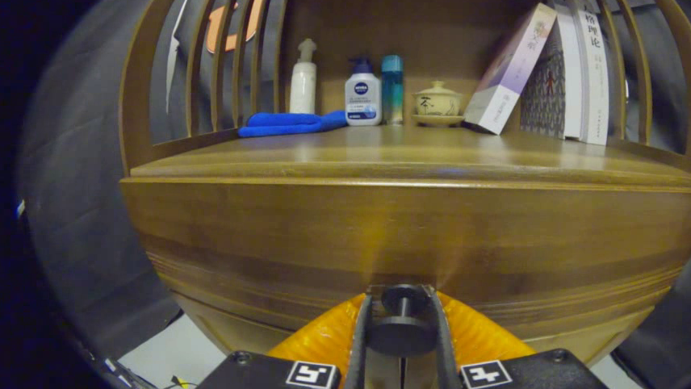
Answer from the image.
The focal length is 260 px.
<question>Tell me: the spot at pixel (357,42) or the spot at pixel (313,359), which is nearer the camera?</question>
<answer>The spot at pixel (313,359).</answer>
<question>What depth does the camera see the spot at pixel (349,141) at? In m, please.</question>
<answer>0.219m.</answer>
<question>How far from the camera would you say the spot at pixel (455,210) is? In m, please.</question>
<answer>0.110m.</answer>
<question>ok so the spot at pixel (559,216) and the spot at pixel (546,148), which one is further away from the camera in this shot</question>
<answer>The spot at pixel (546,148).</answer>
<question>What is the Euclidean distance between the spot at pixel (313,359) and the spot at pixel (349,141)? In m, please.</question>
<answer>0.187m.</answer>
<question>Give the depth of the spot at pixel (446,278) relative to the camera. In m, please.</question>
<answer>0.124m.</answer>
<question>Kindly provide the distance between the spot at pixel (446,278) and the spot at pixel (455,210). In m, please.</question>
<answer>0.046m.</answer>
<question>Work out how far the spot at pixel (546,148) is from the spot at pixel (559,216). In m, please.</question>
<answer>0.106m.</answer>
